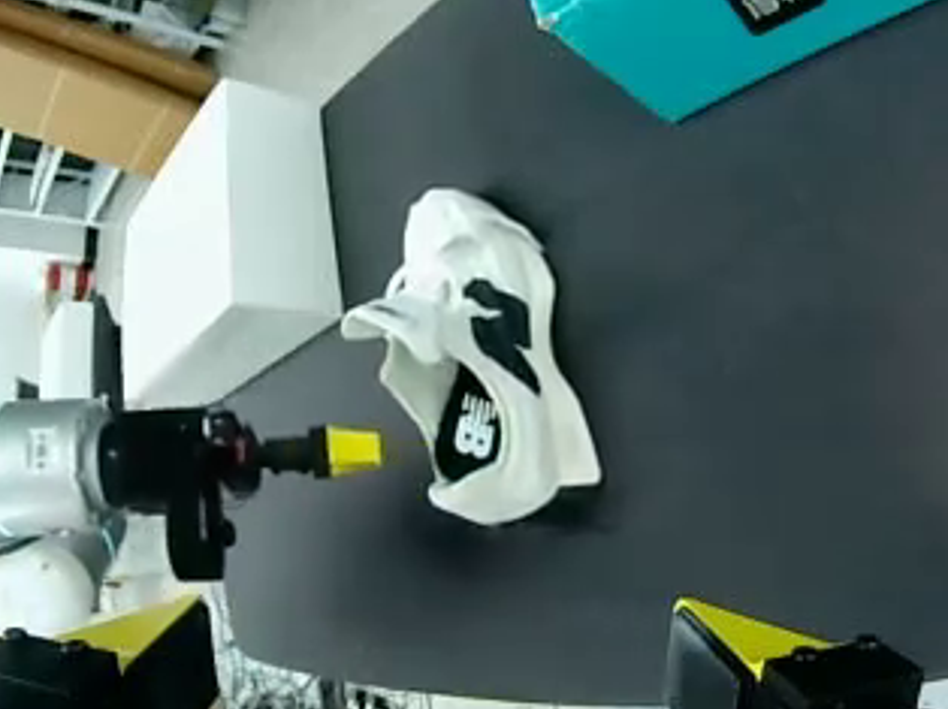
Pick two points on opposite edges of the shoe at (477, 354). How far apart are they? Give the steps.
True size ≈ 13.3 cm
Edges: (392, 395), (550, 319)
Size in pixels = √((550 - 392)² + (395 - 319)²) = 175 px
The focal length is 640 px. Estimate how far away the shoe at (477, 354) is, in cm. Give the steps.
Depth = focal length · true size / size in pixels = 640 · 13.3 / 175 = 48.6 cm
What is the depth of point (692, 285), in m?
0.413
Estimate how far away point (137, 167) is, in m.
3.419
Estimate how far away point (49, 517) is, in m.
0.363
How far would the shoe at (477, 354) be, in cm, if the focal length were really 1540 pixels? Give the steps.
Depth = focal length · true size / size in pixels = 1540 · 13.3 / 175 = 117.0 cm
